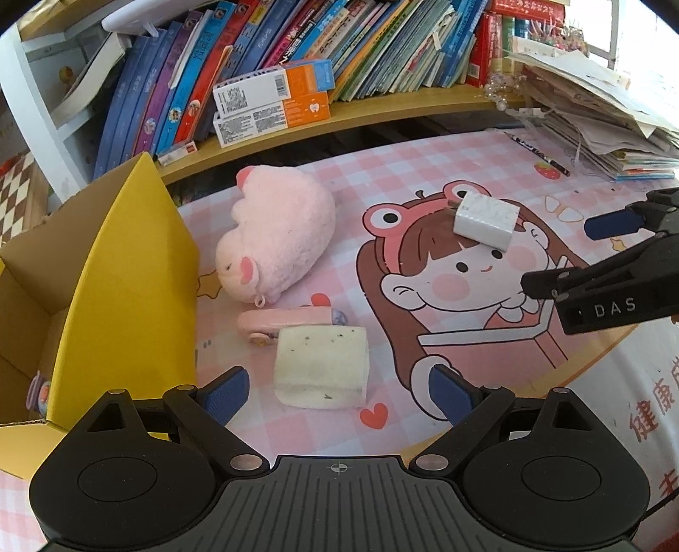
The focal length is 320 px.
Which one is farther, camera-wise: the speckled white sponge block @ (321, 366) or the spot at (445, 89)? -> The spot at (445, 89)
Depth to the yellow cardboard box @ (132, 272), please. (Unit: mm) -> 156 millimeters
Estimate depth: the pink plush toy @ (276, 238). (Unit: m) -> 0.206 meters
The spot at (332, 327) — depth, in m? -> 0.183 meters
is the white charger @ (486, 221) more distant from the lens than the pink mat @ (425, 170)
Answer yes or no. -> No
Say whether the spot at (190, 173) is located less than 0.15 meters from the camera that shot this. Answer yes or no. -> No
